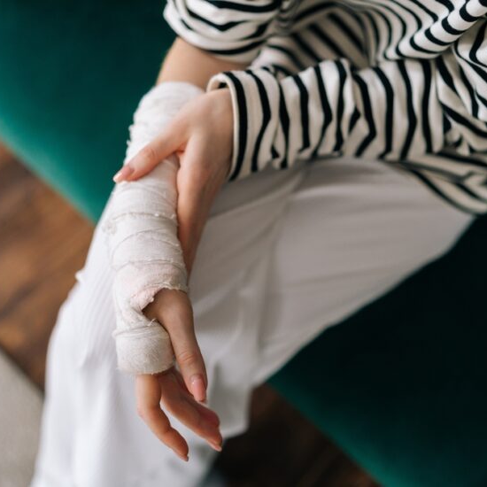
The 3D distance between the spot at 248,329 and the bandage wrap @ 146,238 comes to 6.2 inches.
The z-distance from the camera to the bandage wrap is 30.7 inches.
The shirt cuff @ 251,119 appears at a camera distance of 33.2 inches.
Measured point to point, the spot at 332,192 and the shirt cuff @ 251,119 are 5.3 inches apart.
